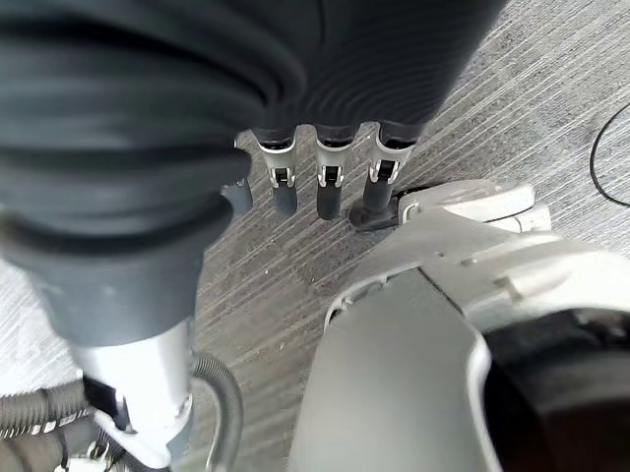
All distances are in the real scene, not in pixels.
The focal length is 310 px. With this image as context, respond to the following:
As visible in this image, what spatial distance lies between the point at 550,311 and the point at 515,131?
55.5 cm

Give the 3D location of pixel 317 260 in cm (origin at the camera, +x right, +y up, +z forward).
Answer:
(3.7, -1.9, 67.6)

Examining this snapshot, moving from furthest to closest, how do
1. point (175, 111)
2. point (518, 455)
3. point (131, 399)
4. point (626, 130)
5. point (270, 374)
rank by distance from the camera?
point (270, 374)
point (626, 130)
point (518, 455)
point (131, 399)
point (175, 111)

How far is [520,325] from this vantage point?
0.110 m

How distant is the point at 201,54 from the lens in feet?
0.143

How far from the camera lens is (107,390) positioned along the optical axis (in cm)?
7.4

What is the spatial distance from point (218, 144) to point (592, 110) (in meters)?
0.687

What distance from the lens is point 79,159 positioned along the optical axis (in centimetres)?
4.2

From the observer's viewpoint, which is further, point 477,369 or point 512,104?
point 512,104

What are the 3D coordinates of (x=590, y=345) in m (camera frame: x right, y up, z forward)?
(0.097, -0.032, 0.104)

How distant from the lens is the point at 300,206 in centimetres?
66.8

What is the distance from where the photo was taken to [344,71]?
0.203ft

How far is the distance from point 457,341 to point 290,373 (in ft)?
2.286

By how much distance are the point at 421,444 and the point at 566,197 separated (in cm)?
62.6

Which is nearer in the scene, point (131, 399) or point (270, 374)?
point (131, 399)

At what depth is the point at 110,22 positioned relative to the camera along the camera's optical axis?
3.5cm

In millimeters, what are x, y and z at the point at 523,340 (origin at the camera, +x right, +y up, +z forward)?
(78, -32, 110)

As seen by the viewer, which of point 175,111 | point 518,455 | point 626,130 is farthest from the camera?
point 626,130

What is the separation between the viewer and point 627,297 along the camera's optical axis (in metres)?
0.105

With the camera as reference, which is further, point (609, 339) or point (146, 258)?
point (609, 339)

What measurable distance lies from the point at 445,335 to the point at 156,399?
0.090m

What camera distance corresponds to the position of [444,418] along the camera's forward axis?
83mm

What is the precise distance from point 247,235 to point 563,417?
662mm
